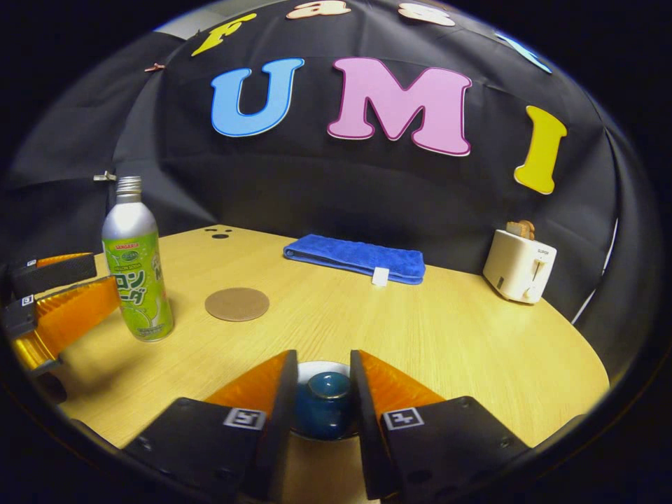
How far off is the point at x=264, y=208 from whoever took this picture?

roughly 709 mm

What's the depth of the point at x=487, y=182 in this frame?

roughly 491 mm

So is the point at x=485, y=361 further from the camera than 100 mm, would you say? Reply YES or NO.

YES

